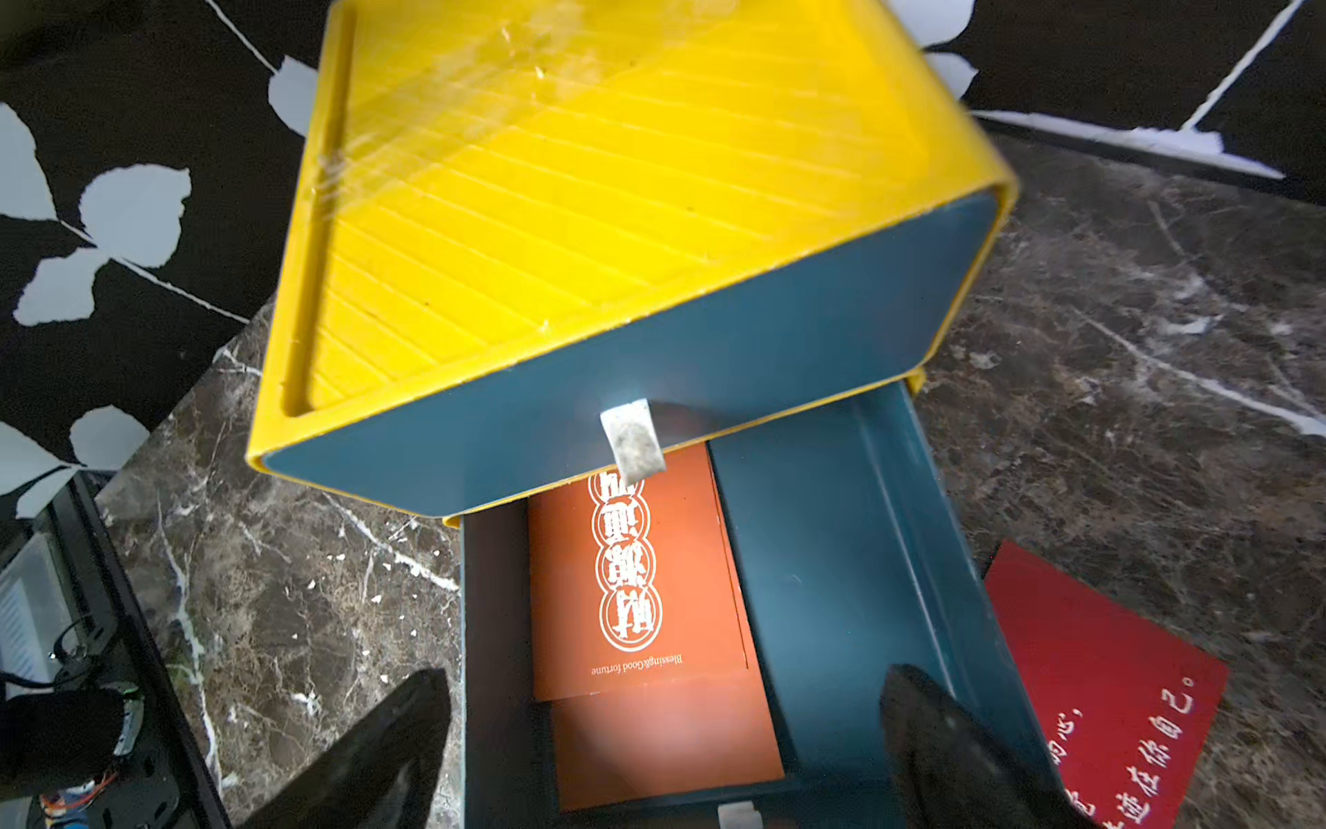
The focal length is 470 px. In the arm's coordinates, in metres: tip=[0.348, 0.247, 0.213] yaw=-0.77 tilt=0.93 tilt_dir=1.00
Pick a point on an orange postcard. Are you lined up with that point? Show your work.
Orange postcard: pixel (632, 577)
Going straight down, the gripper lands at: (726, 676)
Error right in the picture ≈ -0.043 m
Error up in the picture ≈ 0.040 m
Picture right, in the arm's axes = (cos(yaw), sin(yaw)) = (cos(-0.77), sin(-0.77)) = (0.718, -0.696)
Picture up, in the arm's axes = (-sin(yaw), cos(yaw)) = (0.696, 0.718)
Move = error right * picture right + error up * picture up = -0.043 * (0.718, -0.696) + 0.040 * (0.696, 0.718) = (-0.003, 0.059) m
Goal = tip + move = (0.348, 0.247) + (-0.003, 0.059) = (0.345, 0.306) m
Length of the move = sqrt((-0.003)^2 + 0.059^2) = 0.059 m
Lined up (within 0.02 m)? 0.059 >= 0.02, so no
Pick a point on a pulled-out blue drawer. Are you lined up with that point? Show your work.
Pulled-out blue drawer: pixel (863, 591)
Going straight down, the gripper lands at: (726, 676)
Error right in the picture ≈ 0.060 m
Error up in the picture ≈ 0.032 m
Picture right, in the arm's axes = (cos(yaw), sin(yaw)) = (cos(-0.77), sin(-0.77)) = (0.718, -0.696)
Picture up, in the arm's axes = (-sin(yaw), cos(yaw)) = (0.696, 0.718)
Move = error right * picture right + error up * picture up = 0.060 * (0.718, -0.696) + 0.032 * (0.696, 0.718) = (0.065, -0.019) m
Goal = tip + move = (0.348, 0.247) + (0.065, -0.019) = (0.413, 0.228) m
Length of the move = sqrt(0.065^2 + (-0.019)^2) = 0.068 m
Lined up (within 0.02 m)? 0.068 >= 0.02, so no
